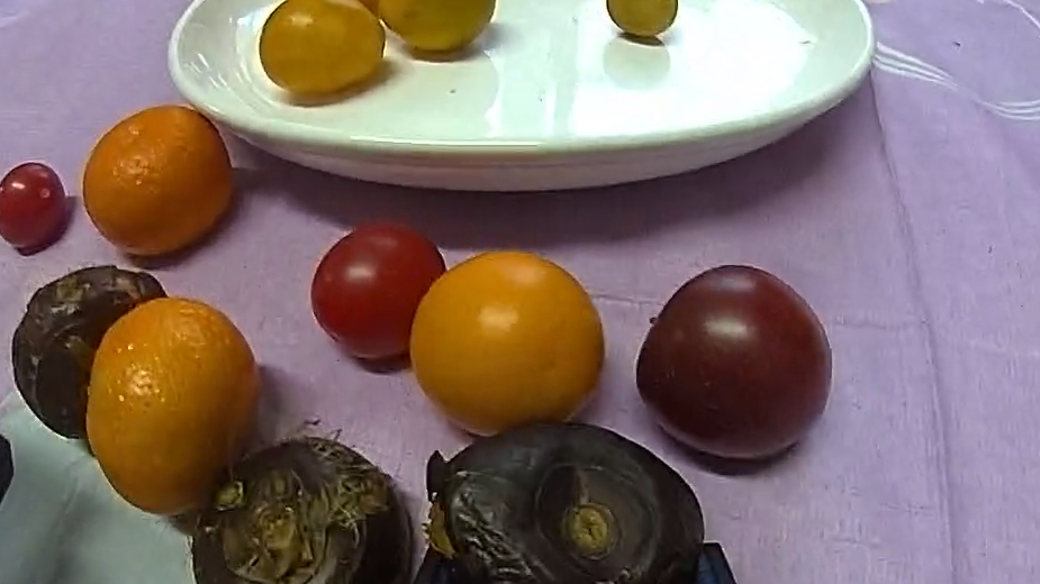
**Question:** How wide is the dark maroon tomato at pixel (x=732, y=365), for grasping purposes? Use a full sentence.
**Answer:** The width across the dark maroon tomato at pixel (x=732, y=365) works out to 3.7 centimeters.

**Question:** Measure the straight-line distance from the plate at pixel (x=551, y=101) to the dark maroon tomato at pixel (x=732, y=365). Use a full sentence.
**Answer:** Between the plate at pixel (x=551, y=101) and the dark maroon tomato at pixel (x=732, y=365), the distance is 12.8 centimeters.

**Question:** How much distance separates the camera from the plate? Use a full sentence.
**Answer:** The z-distance from the camera to the plate is 20.8 centimeters.

